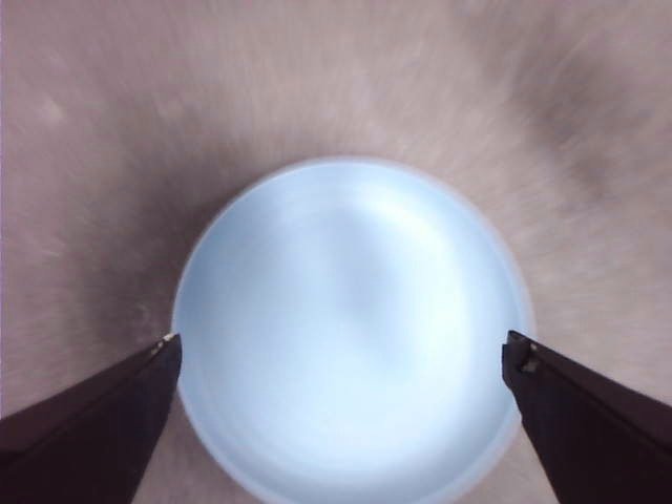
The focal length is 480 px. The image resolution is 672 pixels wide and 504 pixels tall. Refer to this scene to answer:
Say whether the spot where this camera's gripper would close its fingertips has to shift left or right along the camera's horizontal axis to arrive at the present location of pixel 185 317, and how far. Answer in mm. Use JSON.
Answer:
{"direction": "left", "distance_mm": 85}

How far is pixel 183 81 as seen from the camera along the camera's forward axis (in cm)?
32.5

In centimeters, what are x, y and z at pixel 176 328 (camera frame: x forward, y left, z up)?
(25.1, 8.8, -4.0)

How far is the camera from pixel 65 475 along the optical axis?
8.4 cm

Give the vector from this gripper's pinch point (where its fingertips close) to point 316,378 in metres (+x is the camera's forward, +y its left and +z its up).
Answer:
(0.142, 0.016, -0.046)

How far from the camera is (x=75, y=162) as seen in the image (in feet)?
0.969

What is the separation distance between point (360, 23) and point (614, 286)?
26.6 centimetres

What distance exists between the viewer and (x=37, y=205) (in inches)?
11.16

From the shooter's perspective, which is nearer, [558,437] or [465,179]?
[558,437]

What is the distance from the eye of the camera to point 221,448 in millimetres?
239

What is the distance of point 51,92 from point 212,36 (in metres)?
0.112

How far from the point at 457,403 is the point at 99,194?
25.0 centimetres

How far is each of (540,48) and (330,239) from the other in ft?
0.802

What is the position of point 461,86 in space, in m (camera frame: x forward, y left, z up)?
(0.363, -0.089, 0.126)

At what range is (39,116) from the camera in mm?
300

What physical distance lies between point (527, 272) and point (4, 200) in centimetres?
33.0

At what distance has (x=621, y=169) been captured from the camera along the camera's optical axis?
36.1 centimetres

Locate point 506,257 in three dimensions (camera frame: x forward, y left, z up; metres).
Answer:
(0.296, -0.101, -0.003)

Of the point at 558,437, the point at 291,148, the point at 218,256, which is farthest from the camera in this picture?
the point at 291,148

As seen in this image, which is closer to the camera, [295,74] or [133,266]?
[133,266]

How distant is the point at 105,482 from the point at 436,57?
35.6 cm

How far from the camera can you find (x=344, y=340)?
28.4cm

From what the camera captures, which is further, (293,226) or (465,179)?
(465,179)

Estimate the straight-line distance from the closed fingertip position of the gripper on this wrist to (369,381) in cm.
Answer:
15.5

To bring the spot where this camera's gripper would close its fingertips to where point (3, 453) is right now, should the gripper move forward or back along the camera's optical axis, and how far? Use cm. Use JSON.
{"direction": "back", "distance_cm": 6.0}

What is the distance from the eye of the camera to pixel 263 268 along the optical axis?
287 millimetres

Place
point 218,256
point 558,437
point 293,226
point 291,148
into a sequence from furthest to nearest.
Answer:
point 291,148 > point 293,226 > point 218,256 > point 558,437
